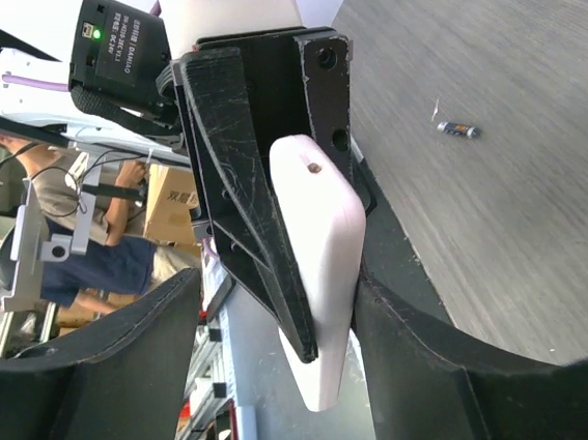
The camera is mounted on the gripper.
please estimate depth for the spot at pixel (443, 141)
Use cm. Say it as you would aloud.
thirty-nine centimetres

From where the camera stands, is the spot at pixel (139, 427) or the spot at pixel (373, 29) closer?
the spot at pixel (139, 427)

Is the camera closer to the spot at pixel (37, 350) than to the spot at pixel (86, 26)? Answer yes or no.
yes

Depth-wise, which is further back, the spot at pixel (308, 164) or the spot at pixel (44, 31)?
the spot at pixel (44, 31)

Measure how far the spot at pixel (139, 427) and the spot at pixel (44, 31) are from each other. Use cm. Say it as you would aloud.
seventy-one centimetres

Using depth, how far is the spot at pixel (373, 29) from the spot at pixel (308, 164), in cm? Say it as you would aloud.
forty-seven centimetres

